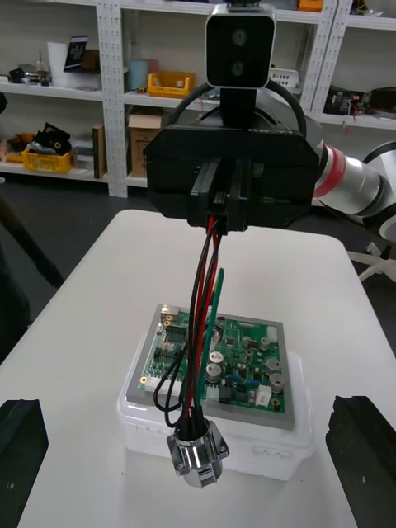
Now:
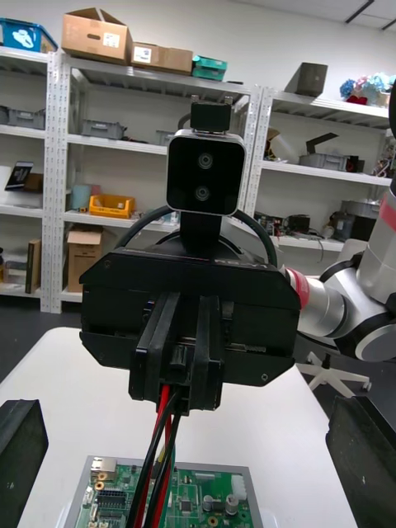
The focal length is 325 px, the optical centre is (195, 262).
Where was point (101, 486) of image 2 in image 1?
[168, 323]
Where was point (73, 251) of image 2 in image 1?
[134, 136]
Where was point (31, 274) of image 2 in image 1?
[98, 159]
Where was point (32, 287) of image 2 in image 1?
[100, 172]
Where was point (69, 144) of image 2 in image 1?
[122, 11]
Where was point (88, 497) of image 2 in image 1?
[159, 329]
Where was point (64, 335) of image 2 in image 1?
[133, 214]
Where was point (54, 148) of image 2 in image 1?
[107, 18]
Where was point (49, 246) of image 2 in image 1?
[112, 131]
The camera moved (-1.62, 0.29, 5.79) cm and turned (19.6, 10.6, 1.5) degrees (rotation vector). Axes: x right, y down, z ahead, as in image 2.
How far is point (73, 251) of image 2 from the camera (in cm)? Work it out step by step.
In image 1: (134, 136)
Lens distortion: small
With the camera's turn undone = (134, 136) rotated by (-19.6, -10.6, -1.5) degrees = (73, 252)
Parallax in y = 252 - 251 = 1 px, too small to triangulate
Depth ≈ 243.8 cm
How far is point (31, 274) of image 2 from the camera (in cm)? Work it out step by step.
In image 1: (98, 159)
Lens distortion: small
With the camera's turn undone = (98, 159) rotated by (-19.6, -10.6, -1.5) degrees = (33, 274)
Parallax in x = 33 - 31 = 2 px, too small to triangulate
Depth ≈ 238.7 cm
